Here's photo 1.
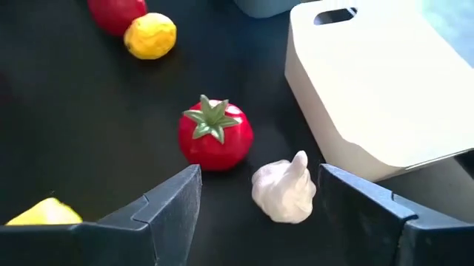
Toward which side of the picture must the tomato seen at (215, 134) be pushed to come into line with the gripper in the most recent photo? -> Right
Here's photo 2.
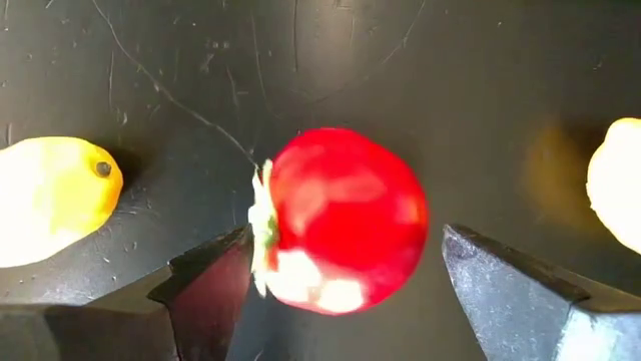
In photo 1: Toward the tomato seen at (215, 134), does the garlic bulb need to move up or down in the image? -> Up
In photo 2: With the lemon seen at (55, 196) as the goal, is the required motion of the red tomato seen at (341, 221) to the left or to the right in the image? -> Left
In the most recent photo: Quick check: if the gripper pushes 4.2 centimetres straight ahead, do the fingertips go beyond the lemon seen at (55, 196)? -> Yep
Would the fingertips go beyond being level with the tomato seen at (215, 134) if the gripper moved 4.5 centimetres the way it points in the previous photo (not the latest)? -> Nope
